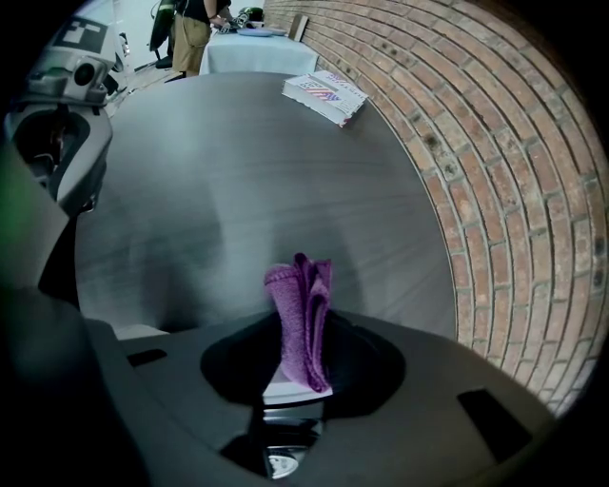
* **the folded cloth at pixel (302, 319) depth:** 8.7 cm
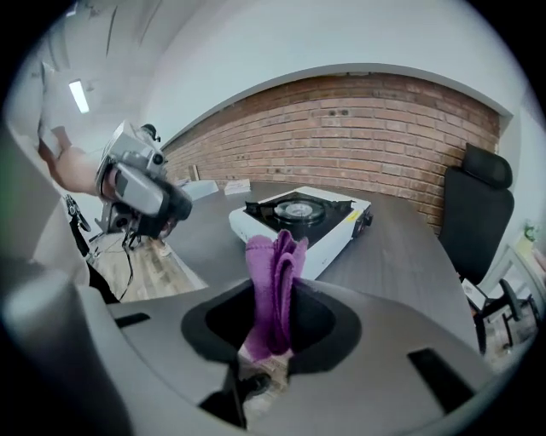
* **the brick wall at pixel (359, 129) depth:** 54.4 cm
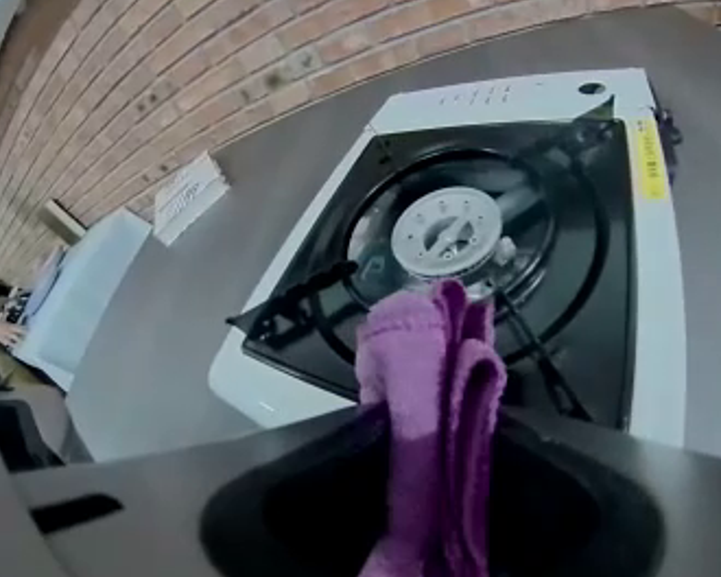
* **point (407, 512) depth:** 8.7 cm
